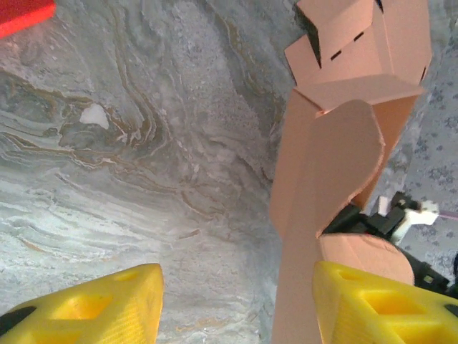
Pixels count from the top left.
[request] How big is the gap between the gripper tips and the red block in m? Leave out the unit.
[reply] 0.191
